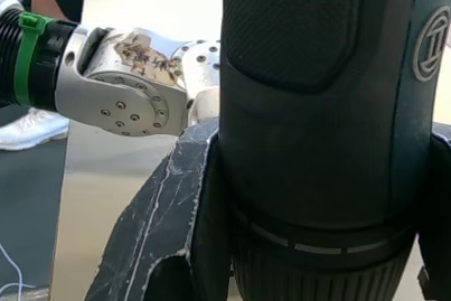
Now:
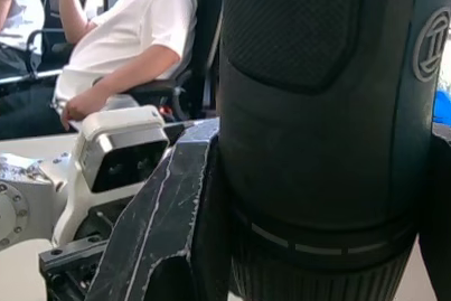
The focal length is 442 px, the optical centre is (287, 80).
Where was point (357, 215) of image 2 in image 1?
on the gripper
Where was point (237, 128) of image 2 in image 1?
on the gripper
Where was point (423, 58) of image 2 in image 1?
on the gripper
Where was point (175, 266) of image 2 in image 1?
on the gripper
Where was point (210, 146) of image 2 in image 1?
on the gripper
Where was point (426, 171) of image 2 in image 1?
on the gripper
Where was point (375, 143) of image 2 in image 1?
on the gripper
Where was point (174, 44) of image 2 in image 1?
out of view
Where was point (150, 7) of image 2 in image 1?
out of view
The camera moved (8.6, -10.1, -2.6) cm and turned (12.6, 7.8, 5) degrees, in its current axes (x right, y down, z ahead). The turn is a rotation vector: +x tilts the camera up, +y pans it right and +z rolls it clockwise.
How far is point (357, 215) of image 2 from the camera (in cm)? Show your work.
In image 1: it moves with the camera, so can't triangulate
Depth by eye: about 7.0 cm
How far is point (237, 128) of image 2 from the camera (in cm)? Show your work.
In image 1: it moves with the camera, so can't triangulate
Depth by eye: about 7.1 cm
